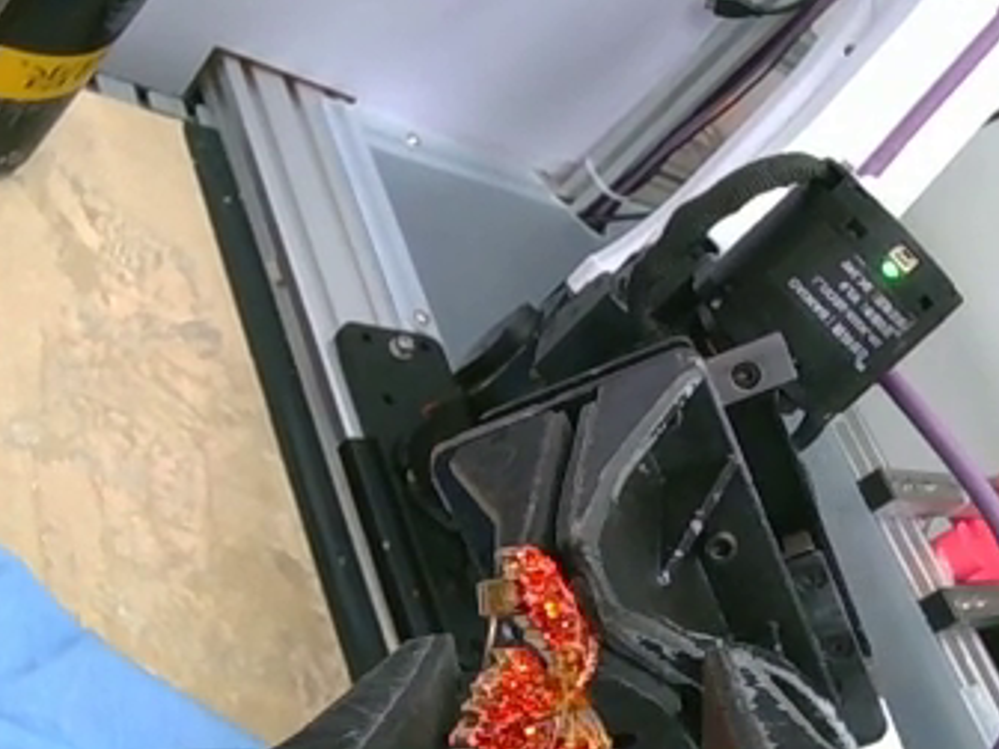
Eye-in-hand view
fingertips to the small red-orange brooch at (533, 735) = 0.011 m.
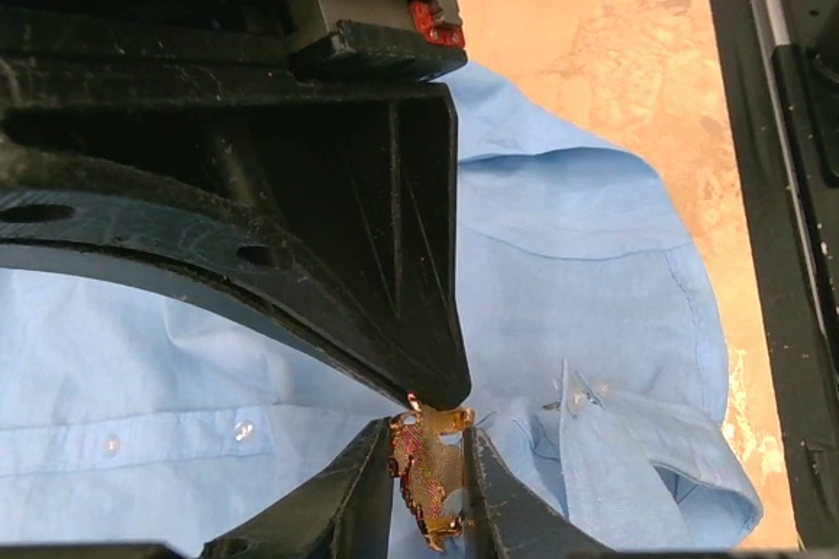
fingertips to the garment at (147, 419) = 0.266 m.
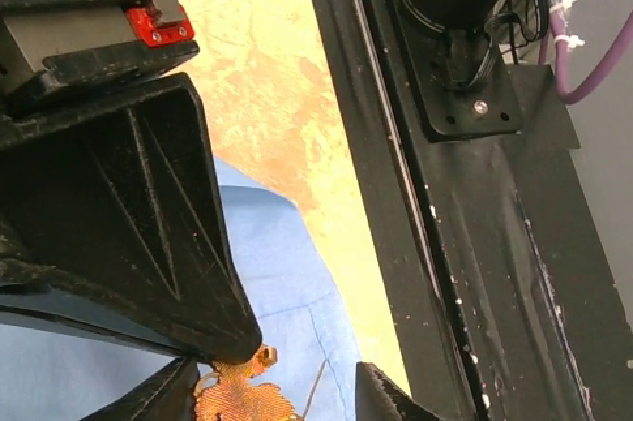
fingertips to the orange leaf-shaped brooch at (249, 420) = 0.015 m.
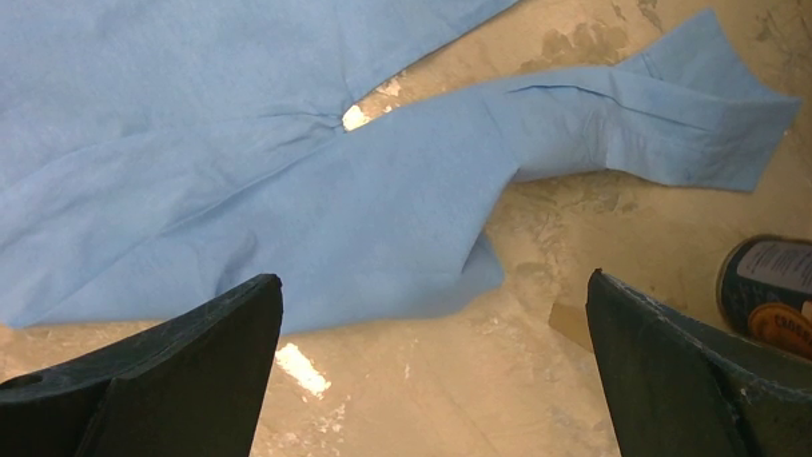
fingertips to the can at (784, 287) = 0.260 m.
